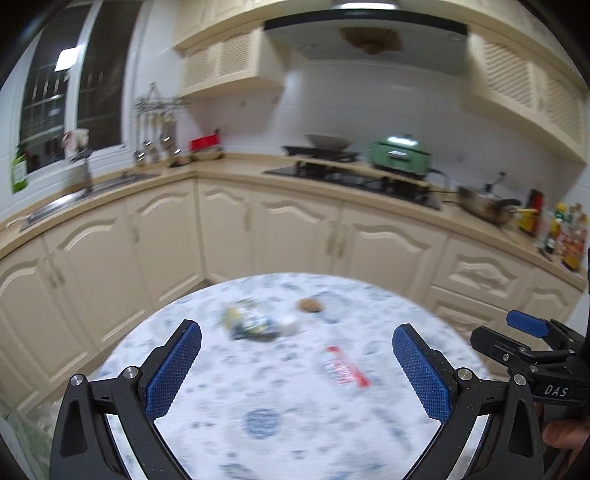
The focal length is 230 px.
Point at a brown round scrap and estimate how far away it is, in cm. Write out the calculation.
Position in the image: (310, 305)
Edges: (297, 305), (322, 305)
Size in pixels = 322 - 297 = 25 px
True size ≈ 3.9 cm
Distance = focal length * true size / size in pixels = 230 * 3.9 / 25 = 35.9 cm
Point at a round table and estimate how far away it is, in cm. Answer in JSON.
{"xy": [280, 417], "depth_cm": 20.3}
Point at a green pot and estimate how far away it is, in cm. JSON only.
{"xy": [400, 153], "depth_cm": 75.6}
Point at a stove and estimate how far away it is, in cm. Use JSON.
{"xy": [354, 177], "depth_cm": 99.1}
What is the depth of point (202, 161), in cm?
149.7
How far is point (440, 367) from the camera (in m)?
0.071
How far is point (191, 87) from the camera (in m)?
1.211
